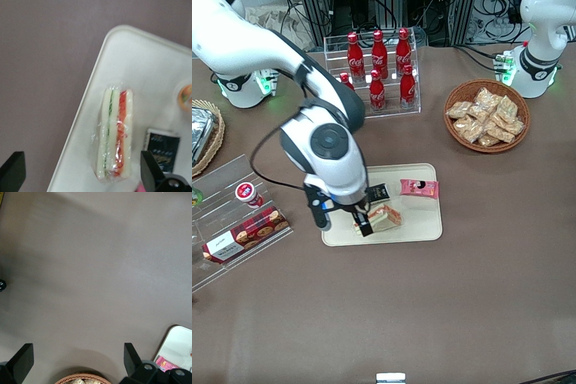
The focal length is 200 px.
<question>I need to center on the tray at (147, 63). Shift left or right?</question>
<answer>right</answer>
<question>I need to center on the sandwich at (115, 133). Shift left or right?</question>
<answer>right</answer>
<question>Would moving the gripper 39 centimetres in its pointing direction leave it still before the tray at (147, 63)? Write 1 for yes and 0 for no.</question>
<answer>0</answer>
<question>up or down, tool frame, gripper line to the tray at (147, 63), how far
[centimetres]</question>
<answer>6.4 up</answer>
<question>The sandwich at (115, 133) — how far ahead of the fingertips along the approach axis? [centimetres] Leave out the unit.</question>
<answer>16.1</answer>
